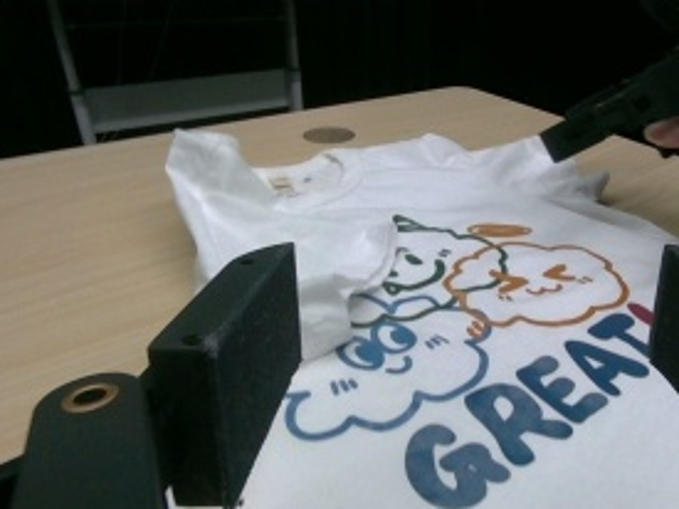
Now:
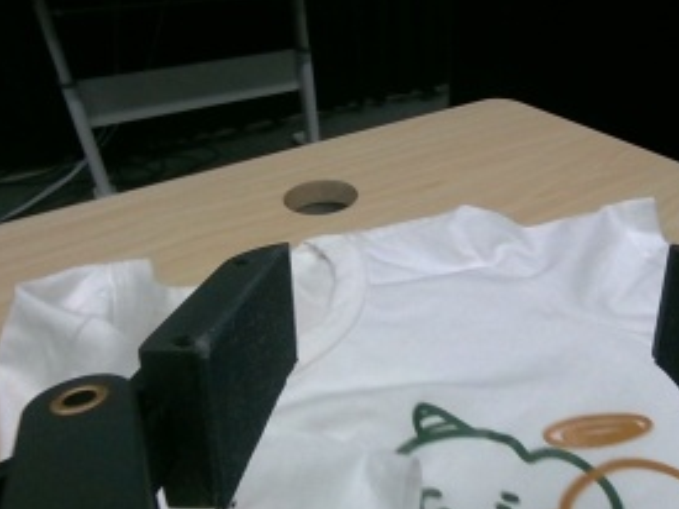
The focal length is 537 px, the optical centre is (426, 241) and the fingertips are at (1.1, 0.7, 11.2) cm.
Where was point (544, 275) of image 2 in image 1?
[478, 168]
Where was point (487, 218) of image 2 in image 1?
[444, 142]
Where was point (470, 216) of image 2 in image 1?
[432, 139]
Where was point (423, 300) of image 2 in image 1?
[400, 179]
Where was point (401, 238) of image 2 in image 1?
[386, 152]
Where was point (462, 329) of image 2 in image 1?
[424, 192]
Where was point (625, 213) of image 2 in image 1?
[537, 144]
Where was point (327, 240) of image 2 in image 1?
[337, 151]
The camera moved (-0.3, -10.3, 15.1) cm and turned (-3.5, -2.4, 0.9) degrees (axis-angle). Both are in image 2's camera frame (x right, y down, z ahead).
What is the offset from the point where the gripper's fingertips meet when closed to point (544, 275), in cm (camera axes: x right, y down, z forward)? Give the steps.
In image 1: (478, 168)
Lens distortion: small
With the camera's turn undone = (478, 168) rotated by (3.5, 2.4, -0.9) degrees = (500, 133)
Shift in y = 133 - 275 = -142 px
Pixels from centre = 133 - 241 = -108 px
Depth = (focal length × move down - pixels from centre × move ahead) / shift = (537 × (-10.3) - (-108) × 15.1) / (-142) = (-5531.1 - (-1630.8)) / (-142) = -3900.3 / (-142) = 27.5 cm
Right of the camera = (x - centre x) × depth / focal length = (544 - 426) × 27.5 / 537 = 6.0 cm
Down from the camera = (y - centre y) × depth / focal length = (275 - 241) × 27.5 / 537 = 1.7 cm
Offset = (right, down, depth) - fingertips = (6.0, 1.7, 27.5) - (1.1, 0.7, 11.2) = (4.9, 1.0, 16.3) cm
Between the fingers? no
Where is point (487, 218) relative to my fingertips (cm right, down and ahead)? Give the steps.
In image 1: (444, 142)
Lens distortion: small
With the camera's turn undone = (444, 142) rotated by (3.5, 2.4, -0.9) degrees = (465, 107)
Shift in y = 107 - 218 = -111 px
Pixels from centre = 107 - 241 = -134 px
Depth = (focal length × move down - pixels from centre × move ahead) / shift = (537 × (-10.3) - (-134) × 15.1) / (-111) = (-5531.1 - (-2023.4)) / (-111) = -3507.7 / (-111) = 31.6 cm
Right of the camera = (x - centre x) × depth / focal length = (487 - 426) × 31.6 / 537 = 3.6 cm
Down from the camera = (y - centre y) × depth / focal length = (218 - 241) × 31.6 / 537 = -1.4 cm
Offset = (right, down, depth) - fingertips = (3.6, -1.4, 31.6) - (1.1, 0.7, 11.2) = (2.5, -2.1, 20.4) cm
Between the fingers? no
